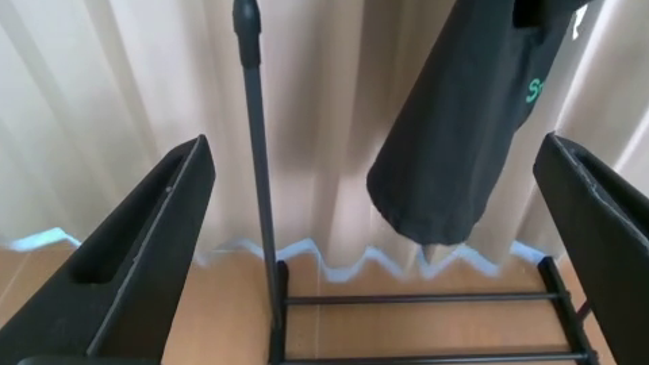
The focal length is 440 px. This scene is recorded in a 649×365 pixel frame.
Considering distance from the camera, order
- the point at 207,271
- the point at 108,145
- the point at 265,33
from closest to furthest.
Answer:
the point at 265,33 < the point at 108,145 < the point at 207,271

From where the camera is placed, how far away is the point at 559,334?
1139 mm

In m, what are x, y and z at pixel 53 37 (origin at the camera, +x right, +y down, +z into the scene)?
(-0.504, -0.272, 0.834)

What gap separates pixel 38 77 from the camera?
2.968ft

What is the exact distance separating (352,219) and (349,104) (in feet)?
1.219

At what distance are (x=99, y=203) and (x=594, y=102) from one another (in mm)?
1236

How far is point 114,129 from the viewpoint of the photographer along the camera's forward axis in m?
0.998

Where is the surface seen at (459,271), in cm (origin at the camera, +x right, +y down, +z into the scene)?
(39.5, 25.9, 128.8)

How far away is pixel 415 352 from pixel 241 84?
2.522ft

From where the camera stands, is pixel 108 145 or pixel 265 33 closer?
pixel 265 33

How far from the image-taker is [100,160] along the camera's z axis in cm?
107.4

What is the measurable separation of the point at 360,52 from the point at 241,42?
316 mm

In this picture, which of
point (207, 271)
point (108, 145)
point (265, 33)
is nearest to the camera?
point (265, 33)

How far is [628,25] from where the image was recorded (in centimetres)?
80.2

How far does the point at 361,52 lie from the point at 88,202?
0.843m

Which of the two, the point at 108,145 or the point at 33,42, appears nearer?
the point at 33,42

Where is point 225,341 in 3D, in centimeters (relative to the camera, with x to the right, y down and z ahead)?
(-25.0, 40.0, 113.9)

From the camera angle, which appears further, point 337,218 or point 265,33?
point 337,218

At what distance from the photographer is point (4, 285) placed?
4.180ft

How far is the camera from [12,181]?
115.0cm

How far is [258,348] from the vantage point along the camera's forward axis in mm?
1125

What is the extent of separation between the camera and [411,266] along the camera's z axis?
127.3 centimetres

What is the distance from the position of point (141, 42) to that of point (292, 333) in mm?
766
